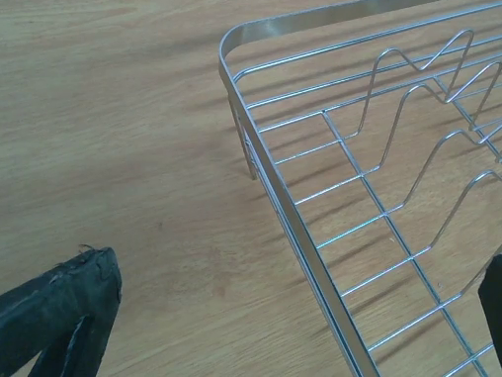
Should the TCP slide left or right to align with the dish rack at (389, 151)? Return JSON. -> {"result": "right"}
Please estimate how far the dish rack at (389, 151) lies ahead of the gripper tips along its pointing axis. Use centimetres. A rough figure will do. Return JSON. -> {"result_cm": 20}
